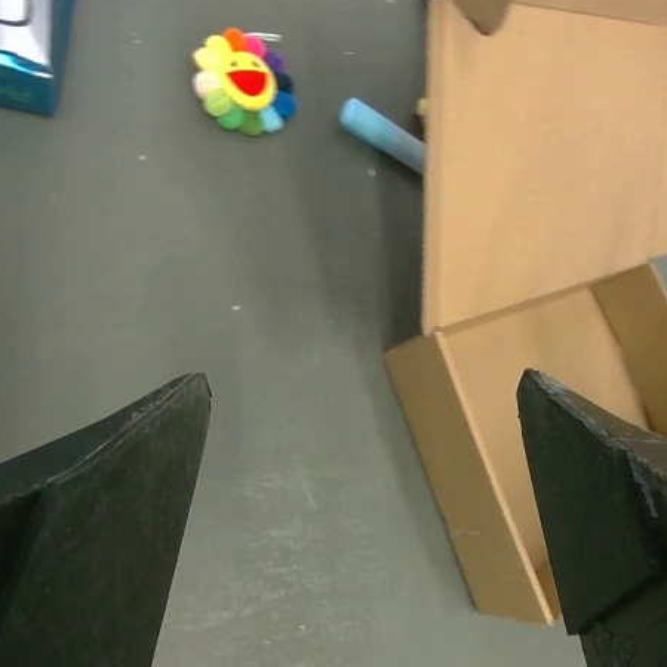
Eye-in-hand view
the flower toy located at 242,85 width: 6.9 cm.
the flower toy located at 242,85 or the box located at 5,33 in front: The box.
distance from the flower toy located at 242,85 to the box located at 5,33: 13.9 cm.
